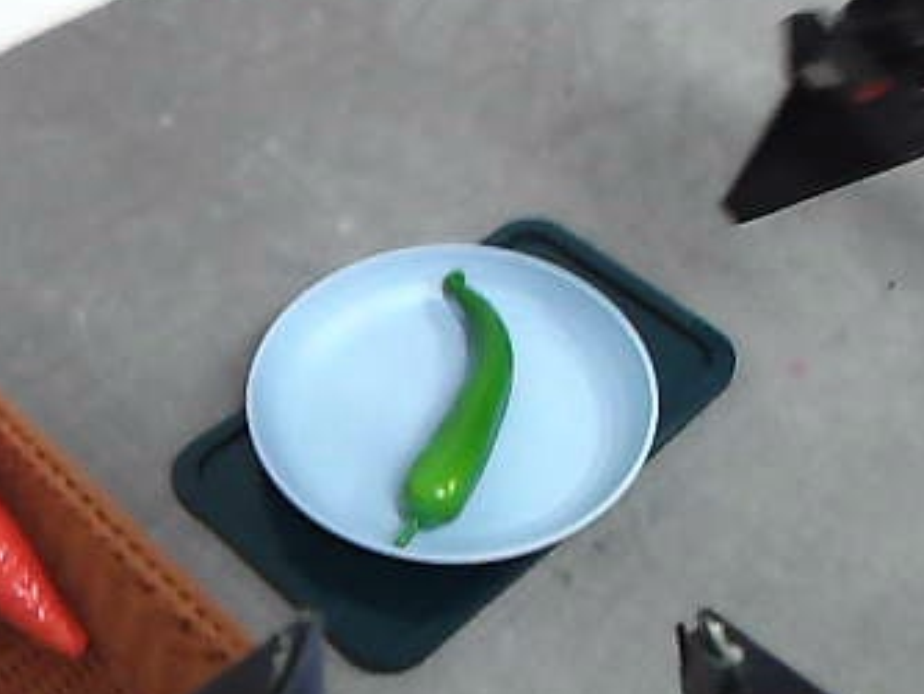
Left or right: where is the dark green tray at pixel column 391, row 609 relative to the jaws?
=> Left, as far as I can tell.
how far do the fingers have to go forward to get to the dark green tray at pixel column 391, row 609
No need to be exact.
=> 38 cm or so.
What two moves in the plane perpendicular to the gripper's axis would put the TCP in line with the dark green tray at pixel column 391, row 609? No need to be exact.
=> You'd move 5 cm left and 21 cm down.
